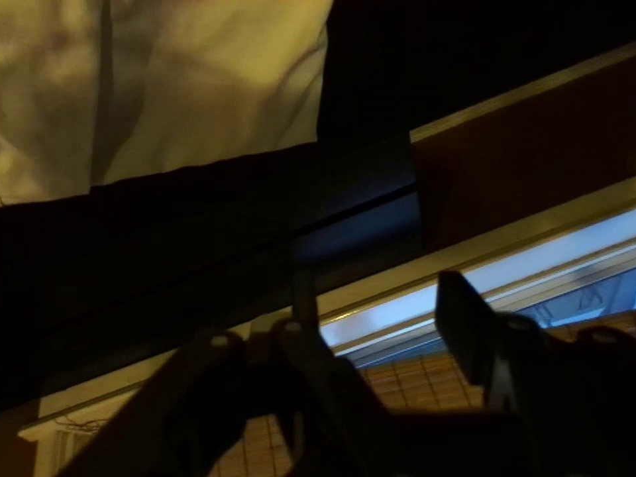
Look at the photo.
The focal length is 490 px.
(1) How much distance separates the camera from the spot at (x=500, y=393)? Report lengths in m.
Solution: About 0.122 m.
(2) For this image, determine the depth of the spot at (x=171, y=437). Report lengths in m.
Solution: About 0.087 m.
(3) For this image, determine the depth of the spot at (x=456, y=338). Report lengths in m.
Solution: About 0.158 m.
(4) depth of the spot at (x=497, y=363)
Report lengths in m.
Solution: About 0.126 m.
